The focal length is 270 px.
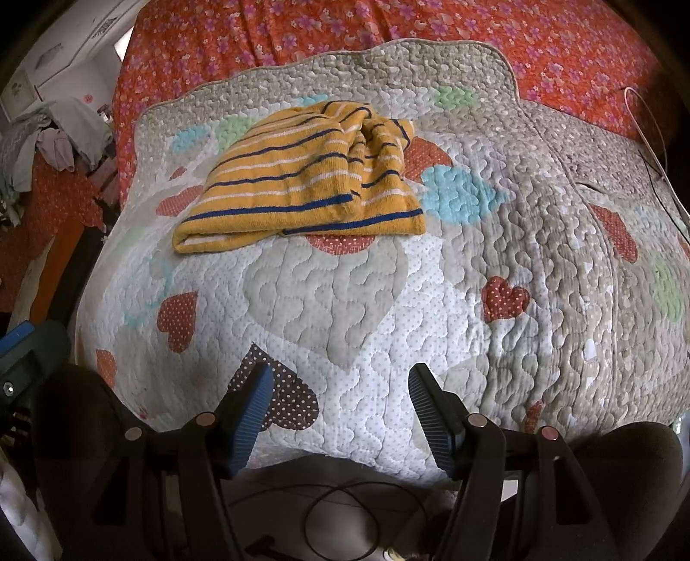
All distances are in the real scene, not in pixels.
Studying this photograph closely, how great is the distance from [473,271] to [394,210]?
93 millimetres

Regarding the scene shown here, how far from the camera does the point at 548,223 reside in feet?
0.695

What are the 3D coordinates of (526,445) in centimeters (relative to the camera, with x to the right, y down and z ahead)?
(5.9, 4.8, 6.0)

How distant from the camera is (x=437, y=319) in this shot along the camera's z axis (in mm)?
215

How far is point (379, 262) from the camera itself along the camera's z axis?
23.0 cm

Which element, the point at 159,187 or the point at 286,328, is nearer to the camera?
the point at 286,328

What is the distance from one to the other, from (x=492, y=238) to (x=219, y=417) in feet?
0.887

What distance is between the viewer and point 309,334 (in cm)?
21.4

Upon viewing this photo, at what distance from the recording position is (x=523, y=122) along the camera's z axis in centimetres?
28.9

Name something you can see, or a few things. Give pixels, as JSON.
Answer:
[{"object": "white cable", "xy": [651, 134]}, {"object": "black cable", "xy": [367, 518]}]

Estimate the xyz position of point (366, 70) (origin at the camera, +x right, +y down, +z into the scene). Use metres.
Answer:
(0.041, -0.401, 0.346)

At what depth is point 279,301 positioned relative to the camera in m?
0.225

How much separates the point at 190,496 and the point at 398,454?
0.582 ft

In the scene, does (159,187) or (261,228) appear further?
(159,187)

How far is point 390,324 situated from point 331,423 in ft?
0.305

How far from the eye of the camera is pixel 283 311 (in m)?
0.223

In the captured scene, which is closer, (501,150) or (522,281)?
(522,281)

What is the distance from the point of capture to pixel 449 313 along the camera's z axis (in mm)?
216
